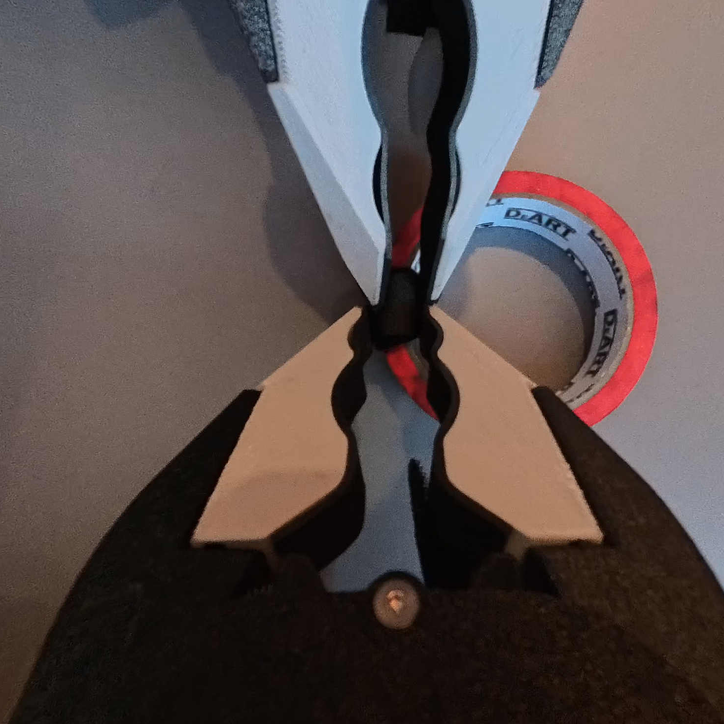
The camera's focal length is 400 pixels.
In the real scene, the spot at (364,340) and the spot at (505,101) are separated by eight centimetres, point to point.
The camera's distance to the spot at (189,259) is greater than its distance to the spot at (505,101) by nine centimetres.
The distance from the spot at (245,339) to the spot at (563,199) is fourteen centimetres.
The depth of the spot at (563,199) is thirteen centimetres.
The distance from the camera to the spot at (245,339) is eighteen centimetres.
